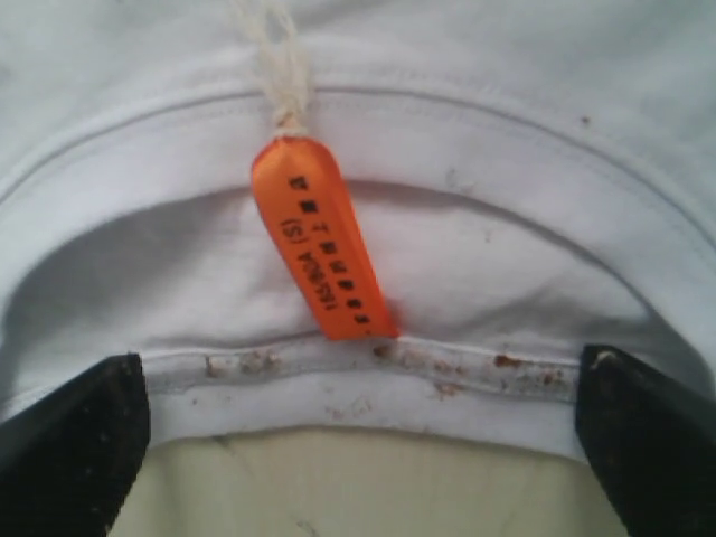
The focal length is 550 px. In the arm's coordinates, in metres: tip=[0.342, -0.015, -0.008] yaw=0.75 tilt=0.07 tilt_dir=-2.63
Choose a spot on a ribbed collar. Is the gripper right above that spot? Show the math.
Ribbed collar: at (369, 392)
Spot straight below the gripper: (365, 369)
Gap right in the image ≈ 0.002 m
Gap up in the image ≈ -0.007 m
Image right, in the arm's axes = (cos(yaw), sin(yaw)) = (cos(0.75), sin(0.75)) = (0.732, 0.682)
Image up, in the arm's axes = (-sin(yaw), cos(yaw)) = (-0.682, 0.732)
Move = gap right * image right + gap up * image up = 0.002 * (0.732, 0.682) + (-0.007) * (-0.682, 0.732) = (0.006, -0.004) m
New position = tip + move = (0.342, -0.015) + (0.006, -0.004) = (0.348, -0.019) m
Length of the move = sqrt(0.006^2 + (-0.004)^2) = 0.007 m
Lined up (within 0.02 m)? 0.007 < 0.02, so yes
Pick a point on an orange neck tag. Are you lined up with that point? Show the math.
Orange neck tag: at (322, 239)
Spot straight below the gripper: (365, 369)
Gap right in the image ≈ -0.007 m
Gap up in the image ≈ 0.037 m
Image right, in the arm's axes = (cos(yaw), sin(yaw)) = (cos(0.75), sin(0.75)) = (0.732, 0.682)
Image up, in the arm's axes = (-sin(yaw), cos(yaw)) = (-0.682, 0.732)
Move = gap right * image right + gap up * image up = -0.007 * (0.732, 0.682) + 0.037 * (-0.682, 0.732) = (-0.030, 0.022) m
New position = tip + move = (0.342, -0.015) + (-0.030, 0.022) = (0.312, 0.007) m
Length of the move = sqrt((-0.030)^2 + 0.022^2) = 0.037 m
Lined up (within 0.02 m)? 0.037 >= 0.02, so no
